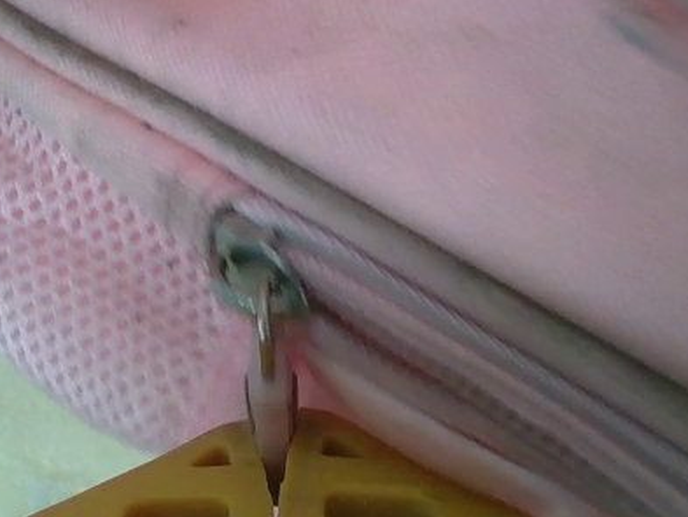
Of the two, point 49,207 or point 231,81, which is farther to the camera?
point 49,207

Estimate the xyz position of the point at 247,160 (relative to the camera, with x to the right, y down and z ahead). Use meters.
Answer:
(-0.012, -0.012, 0.084)

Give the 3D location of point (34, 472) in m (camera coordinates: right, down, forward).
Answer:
(-0.069, 0.047, 0.150)

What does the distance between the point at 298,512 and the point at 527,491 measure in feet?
0.087

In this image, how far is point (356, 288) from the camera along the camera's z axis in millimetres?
82

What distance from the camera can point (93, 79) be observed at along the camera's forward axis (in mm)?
94

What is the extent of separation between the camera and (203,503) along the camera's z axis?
0.073 m

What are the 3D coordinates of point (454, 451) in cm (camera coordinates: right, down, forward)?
(1.2, 2.2, 8.3)

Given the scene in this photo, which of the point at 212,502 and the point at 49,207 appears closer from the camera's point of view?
the point at 212,502

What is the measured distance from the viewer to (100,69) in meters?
0.094

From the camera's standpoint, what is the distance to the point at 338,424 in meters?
0.090

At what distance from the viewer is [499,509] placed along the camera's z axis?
2.84 inches

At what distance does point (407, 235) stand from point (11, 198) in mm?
76

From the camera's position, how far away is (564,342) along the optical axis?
0.241ft

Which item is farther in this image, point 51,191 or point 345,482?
point 51,191

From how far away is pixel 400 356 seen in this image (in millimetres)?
84

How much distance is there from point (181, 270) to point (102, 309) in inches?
0.60

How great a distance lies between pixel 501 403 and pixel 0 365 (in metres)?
0.123

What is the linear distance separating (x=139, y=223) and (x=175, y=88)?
0.097ft

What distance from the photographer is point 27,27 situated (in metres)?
0.099
